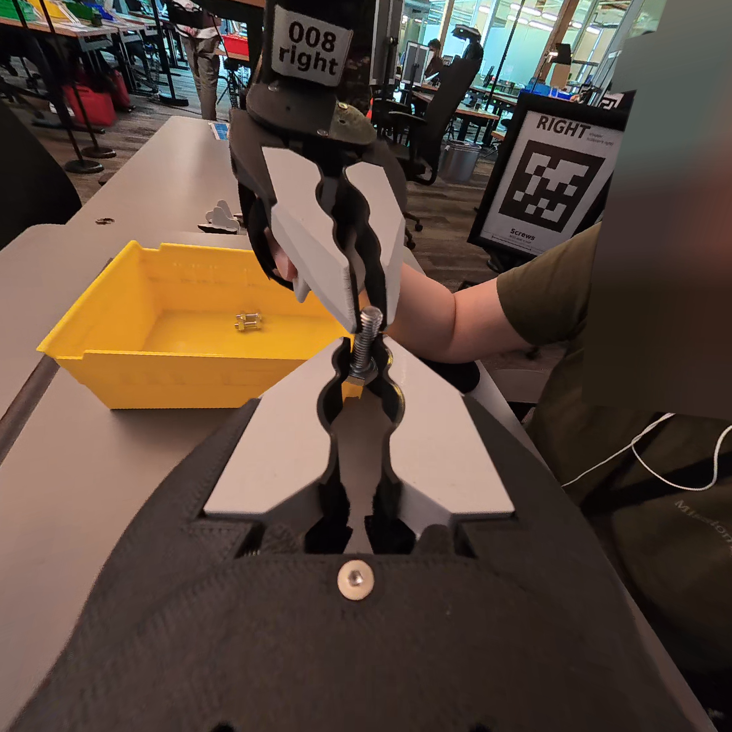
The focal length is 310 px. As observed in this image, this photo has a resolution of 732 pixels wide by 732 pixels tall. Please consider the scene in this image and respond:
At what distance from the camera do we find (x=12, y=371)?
14.12 inches

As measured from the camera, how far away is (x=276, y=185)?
5.37 inches

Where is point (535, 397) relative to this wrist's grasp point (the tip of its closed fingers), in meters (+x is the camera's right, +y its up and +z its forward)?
(0.344, -0.078, 0.471)

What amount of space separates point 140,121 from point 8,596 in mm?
5125

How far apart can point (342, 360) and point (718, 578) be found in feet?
1.164

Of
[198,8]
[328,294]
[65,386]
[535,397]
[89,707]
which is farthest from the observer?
[198,8]

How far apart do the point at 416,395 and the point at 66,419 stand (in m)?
0.413

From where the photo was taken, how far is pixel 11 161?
0.717 m

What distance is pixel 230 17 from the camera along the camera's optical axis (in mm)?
1262

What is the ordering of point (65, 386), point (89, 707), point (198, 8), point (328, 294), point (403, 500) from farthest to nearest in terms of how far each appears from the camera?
point (198, 8), point (65, 386), point (328, 294), point (403, 500), point (89, 707)

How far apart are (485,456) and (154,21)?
6928 mm

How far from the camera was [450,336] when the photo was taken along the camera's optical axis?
1.407 feet

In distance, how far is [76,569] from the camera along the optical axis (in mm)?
246

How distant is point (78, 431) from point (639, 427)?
0.570 m

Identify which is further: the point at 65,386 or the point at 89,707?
the point at 65,386

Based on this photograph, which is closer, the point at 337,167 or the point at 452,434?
the point at 452,434

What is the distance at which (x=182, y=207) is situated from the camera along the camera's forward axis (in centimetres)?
79.4

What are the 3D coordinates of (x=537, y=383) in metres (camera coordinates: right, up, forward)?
(0.366, -0.038, 0.655)

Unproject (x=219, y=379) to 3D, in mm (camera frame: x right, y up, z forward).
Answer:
(-153, -14, 320)

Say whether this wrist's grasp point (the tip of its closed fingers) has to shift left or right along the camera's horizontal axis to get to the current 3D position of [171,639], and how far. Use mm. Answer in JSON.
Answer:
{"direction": "left", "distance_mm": 27}

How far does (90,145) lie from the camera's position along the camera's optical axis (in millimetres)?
2839

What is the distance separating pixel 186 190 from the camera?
87.3 cm

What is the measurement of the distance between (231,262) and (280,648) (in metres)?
0.469

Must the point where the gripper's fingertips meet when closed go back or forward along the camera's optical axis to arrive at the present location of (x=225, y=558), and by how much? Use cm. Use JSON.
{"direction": "back", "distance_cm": 9.6}

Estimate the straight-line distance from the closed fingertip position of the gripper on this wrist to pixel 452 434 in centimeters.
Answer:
8.1

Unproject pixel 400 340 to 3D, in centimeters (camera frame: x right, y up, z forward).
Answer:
(4.9, 3.6, 43.5)

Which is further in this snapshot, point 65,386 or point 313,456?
point 65,386
